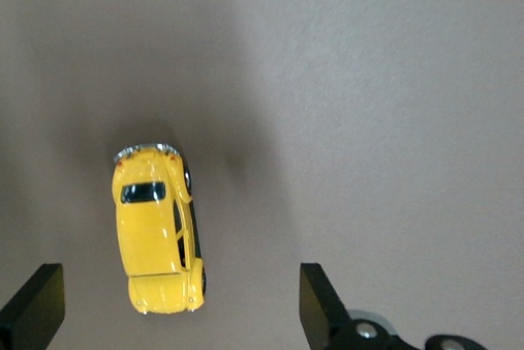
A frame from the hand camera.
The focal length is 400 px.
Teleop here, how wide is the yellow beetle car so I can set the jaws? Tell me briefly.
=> The real width of the yellow beetle car is roughly 4.9 cm.
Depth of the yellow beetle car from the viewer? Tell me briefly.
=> From the lens, the yellow beetle car is about 22.4 cm away.
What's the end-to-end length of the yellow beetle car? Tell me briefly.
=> From one end to the other, the yellow beetle car is roughly 10.4 cm.
